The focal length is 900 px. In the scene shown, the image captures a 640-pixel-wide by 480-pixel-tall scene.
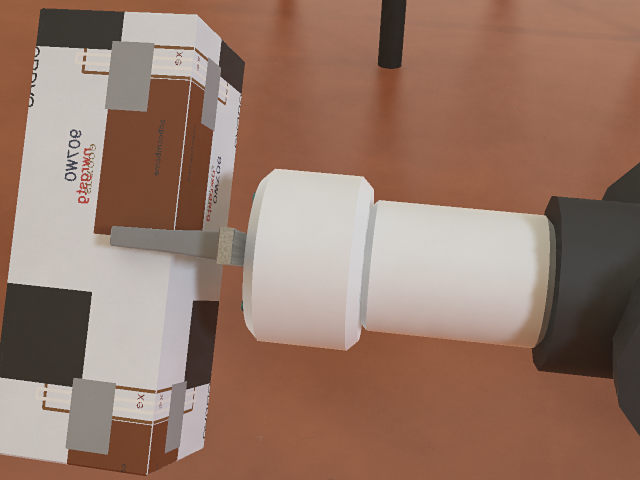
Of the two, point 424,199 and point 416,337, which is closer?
point 416,337

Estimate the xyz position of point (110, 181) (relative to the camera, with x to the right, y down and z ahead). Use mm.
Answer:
(-83, -23, 356)

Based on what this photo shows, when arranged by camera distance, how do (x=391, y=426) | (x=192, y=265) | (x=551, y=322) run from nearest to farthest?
1. (x=551, y=322)
2. (x=192, y=265)
3. (x=391, y=426)

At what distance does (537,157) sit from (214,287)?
512 mm

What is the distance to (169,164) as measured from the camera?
1.154 feet

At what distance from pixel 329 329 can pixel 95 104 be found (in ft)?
0.42

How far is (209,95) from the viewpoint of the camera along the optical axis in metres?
0.38

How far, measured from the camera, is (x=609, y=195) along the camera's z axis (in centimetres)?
39.6

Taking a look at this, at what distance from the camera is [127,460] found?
346 millimetres

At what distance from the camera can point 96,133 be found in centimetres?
35.8

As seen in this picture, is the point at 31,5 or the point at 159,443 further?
the point at 31,5

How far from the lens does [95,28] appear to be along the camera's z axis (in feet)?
1.19

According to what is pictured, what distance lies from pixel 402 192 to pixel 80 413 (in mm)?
462

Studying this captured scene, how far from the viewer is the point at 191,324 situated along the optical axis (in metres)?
0.38

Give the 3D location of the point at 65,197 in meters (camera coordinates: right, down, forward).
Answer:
(-0.101, -0.017, 0.359)

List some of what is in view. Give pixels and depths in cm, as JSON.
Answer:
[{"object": "box", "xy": [92, 301], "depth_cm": 35.4}]

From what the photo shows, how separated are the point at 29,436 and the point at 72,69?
147 millimetres

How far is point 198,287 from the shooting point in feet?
1.26
